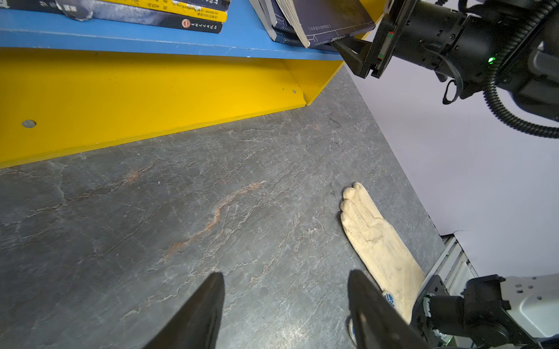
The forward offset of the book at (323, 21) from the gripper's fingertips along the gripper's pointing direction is 28 cm.
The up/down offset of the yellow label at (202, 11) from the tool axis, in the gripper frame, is 13 cm up.
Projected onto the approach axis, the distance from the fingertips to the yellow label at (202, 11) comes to 17 cm.
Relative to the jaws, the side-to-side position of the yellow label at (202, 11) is 7 cm to the left.
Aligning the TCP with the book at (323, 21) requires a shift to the right.
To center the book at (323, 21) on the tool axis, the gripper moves 6 cm to the right and 14 cm up.
